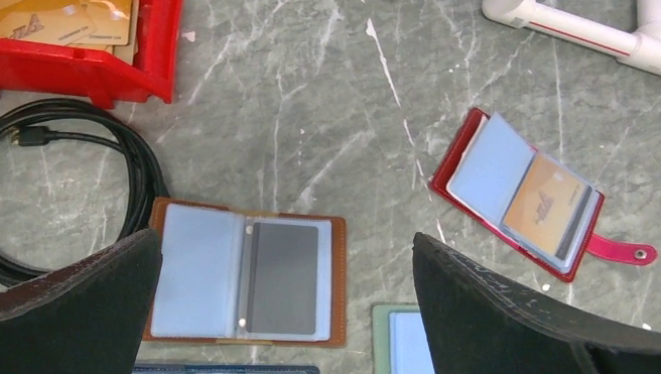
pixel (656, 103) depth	20.0 inches
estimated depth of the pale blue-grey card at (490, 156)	16.4 inches
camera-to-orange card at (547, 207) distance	16.3 inches
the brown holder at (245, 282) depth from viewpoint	13.1 inches
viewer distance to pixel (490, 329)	3.5 inches
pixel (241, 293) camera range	12.9 inches
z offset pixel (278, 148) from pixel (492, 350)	11.6 inches
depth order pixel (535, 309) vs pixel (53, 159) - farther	Pixel (53, 159)
